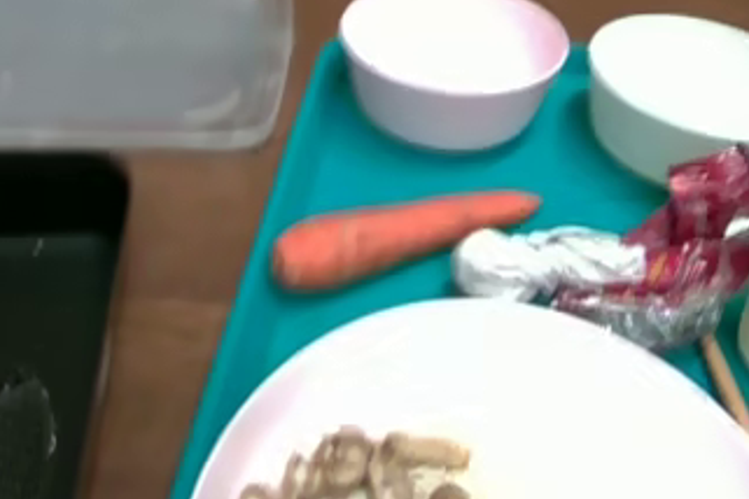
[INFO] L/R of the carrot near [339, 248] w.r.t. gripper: left
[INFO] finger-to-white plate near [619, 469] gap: 18.5 centimetres
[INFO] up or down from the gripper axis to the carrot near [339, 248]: down
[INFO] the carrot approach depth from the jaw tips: 17.8 centimetres
